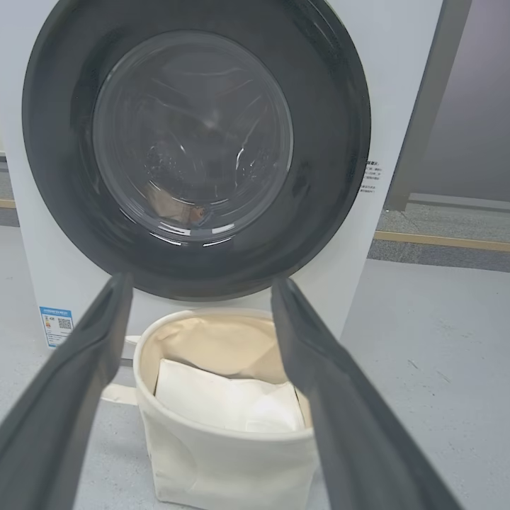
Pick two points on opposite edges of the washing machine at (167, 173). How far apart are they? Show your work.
True size ≈ 59.0 cm
Edge pixels: (9, 173), (392, 173)
Size in pixels = 392 - 9 = 383 px
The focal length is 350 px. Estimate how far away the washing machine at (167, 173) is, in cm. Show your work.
Distance from the camera = focal length × true size / size in pixels = 350 × 59.0 / 383 = 53.9 cm
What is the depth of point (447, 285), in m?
1.14
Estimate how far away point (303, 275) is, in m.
0.59
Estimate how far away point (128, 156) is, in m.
0.57
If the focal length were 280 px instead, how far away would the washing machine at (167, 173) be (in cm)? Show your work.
Distance from the camera = focal length × true size / size in pixels = 280 × 59.0 / 383 = 43.1 cm
